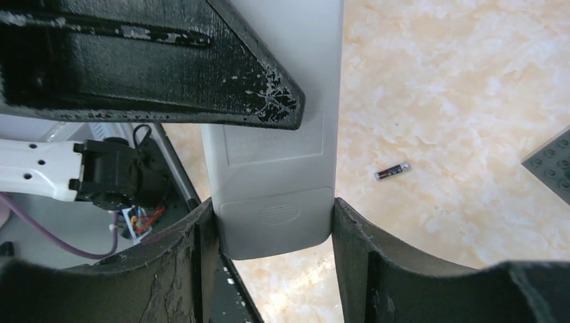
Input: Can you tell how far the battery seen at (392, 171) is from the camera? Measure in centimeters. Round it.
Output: 36 cm
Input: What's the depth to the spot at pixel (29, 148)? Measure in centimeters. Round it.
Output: 33 cm
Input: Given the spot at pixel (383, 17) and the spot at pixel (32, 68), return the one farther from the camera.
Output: The spot at pixel (383, 17)
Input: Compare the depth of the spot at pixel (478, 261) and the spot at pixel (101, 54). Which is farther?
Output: The spot at pixel (478, 261)
